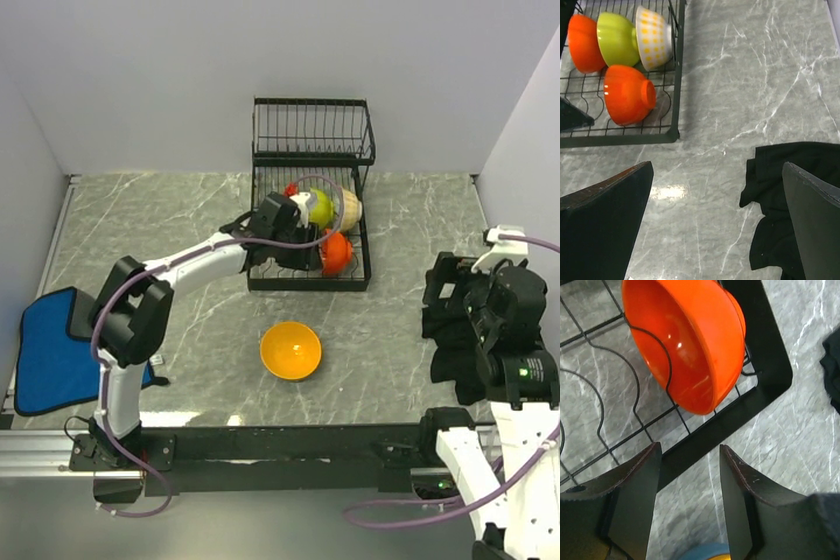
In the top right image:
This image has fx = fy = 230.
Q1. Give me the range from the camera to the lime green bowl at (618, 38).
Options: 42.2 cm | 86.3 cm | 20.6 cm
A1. 42.2 cm

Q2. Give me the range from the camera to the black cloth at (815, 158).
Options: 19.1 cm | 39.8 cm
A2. 39.8 cm

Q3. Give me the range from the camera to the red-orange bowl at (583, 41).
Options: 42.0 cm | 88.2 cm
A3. 42.0 cm

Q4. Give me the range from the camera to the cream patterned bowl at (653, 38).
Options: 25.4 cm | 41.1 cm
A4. 41.1 cm

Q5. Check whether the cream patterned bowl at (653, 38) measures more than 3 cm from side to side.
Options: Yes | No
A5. Yes

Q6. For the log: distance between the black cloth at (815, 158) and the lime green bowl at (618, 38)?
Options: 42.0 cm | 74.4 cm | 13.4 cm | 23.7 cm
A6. 42.0 cm

